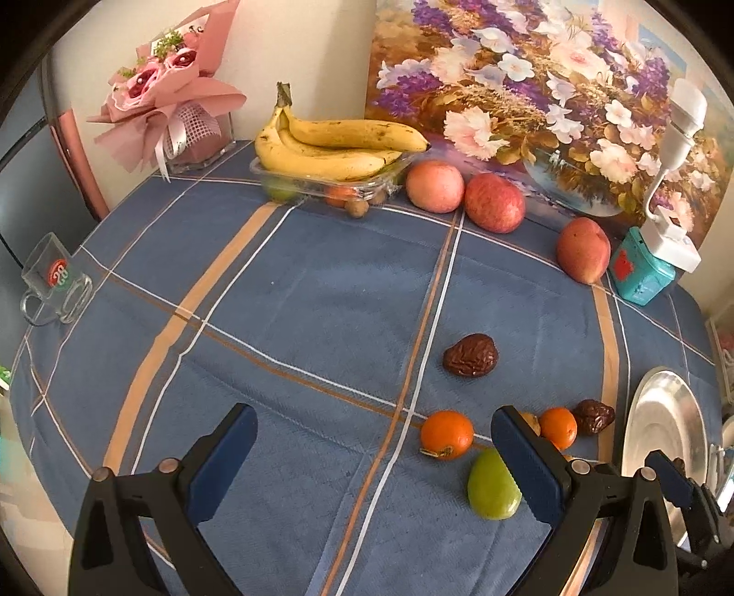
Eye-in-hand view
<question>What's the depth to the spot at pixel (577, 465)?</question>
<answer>About 6.1 cm.</answer>
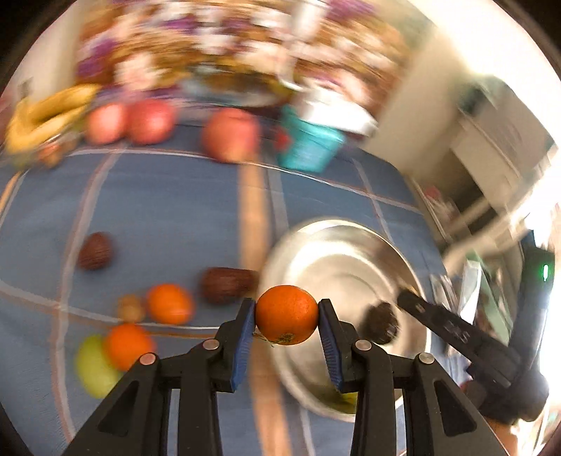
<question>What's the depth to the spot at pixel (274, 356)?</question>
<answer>About 15.5 cm.</answer>
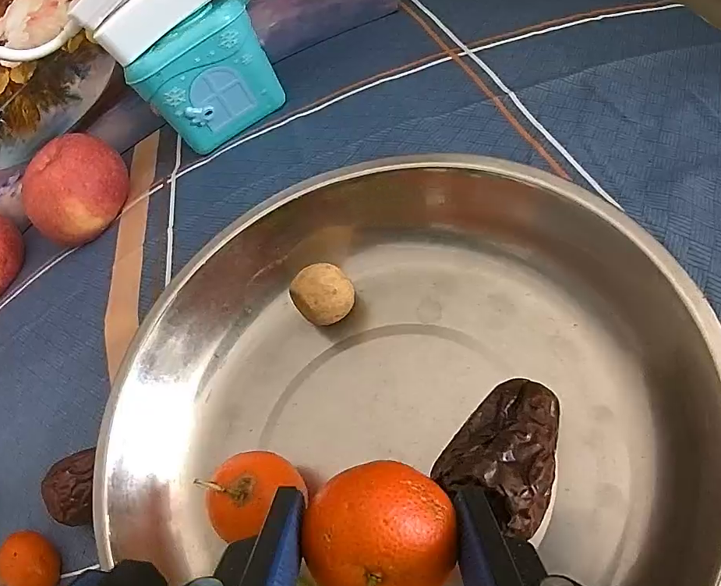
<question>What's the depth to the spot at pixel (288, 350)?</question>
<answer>About 19.8 cm.</answer>
